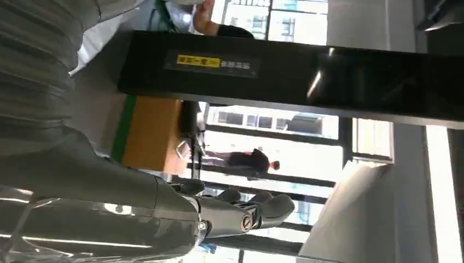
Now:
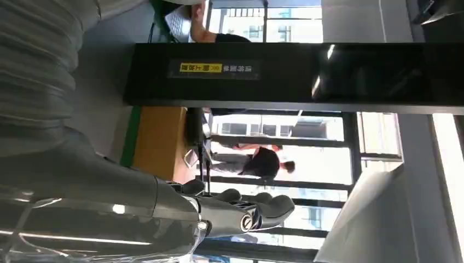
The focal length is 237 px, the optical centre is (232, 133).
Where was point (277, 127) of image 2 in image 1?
[273, 120]
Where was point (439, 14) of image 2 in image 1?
[442, 22]
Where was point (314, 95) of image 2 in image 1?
[309, 97]
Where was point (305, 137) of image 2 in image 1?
[300, 132]
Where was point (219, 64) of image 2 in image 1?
[217, 59]
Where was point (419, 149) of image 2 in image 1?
[410, 153]
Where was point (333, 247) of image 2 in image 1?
[316, 243]
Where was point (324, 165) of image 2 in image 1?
[316, 161]
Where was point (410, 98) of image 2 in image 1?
[404, 109]
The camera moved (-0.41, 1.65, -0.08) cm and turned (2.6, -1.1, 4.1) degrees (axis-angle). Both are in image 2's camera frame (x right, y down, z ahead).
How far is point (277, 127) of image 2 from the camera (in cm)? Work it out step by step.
In image 1: (273, 120)
Lens distortion: small
Without the rotation = (273, 120) rotated by (-2.6, 1.1, -4.1) degrees = (277, 128)
Parallax in y = 128 - 127 = 1 px, too small to triangulate
Estimated depth: about 335.7 cm
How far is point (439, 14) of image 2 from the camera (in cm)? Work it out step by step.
In image 1: (442, 22)
Lens distortion: small
Without the rotation = (442, 22) rotated by (-2.6, 1.1, -4.1) degrees = (437, 18)
Parallax in y = 18 - 14 = 4 px, too small to triangulate
Estimated depth: about 103.9 cm
